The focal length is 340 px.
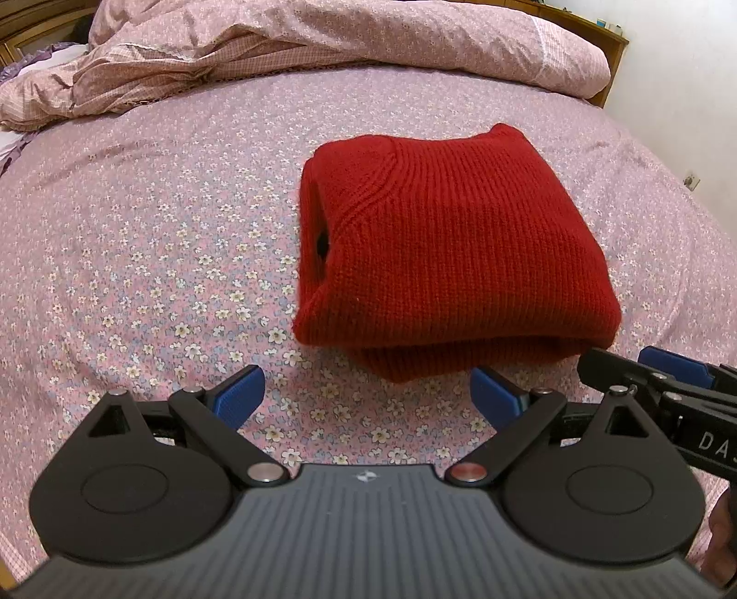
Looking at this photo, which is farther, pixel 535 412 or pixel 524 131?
pixel 524 131

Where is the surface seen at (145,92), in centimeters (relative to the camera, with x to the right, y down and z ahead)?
(-43.0, -38.1, 48.0)

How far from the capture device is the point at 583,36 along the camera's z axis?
1.354m

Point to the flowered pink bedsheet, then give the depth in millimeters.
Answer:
(138, 258), 250 millimeters

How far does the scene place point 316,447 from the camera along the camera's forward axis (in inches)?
7.14

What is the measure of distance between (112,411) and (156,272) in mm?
206

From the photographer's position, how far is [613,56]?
1281 mm

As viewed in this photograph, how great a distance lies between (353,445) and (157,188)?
32.5 cm

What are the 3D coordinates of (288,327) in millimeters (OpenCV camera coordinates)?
(-54, 25, 227)

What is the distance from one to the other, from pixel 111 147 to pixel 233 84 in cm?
27.8

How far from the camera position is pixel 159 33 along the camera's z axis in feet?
1.510

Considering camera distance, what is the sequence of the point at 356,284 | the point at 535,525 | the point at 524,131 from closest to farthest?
the point at 535,525 < the point at 356,284 < the point at 524,131

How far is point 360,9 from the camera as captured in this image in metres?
0.514

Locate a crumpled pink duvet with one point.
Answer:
(286, 51)

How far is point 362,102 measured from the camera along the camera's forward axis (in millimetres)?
486

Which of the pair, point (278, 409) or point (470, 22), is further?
point (470, 22)

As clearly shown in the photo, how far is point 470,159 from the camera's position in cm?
22.8

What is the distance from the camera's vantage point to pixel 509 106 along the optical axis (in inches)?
21.61

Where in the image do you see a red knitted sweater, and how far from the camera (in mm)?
(447, 244), 176 mm

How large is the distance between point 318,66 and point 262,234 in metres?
0.518
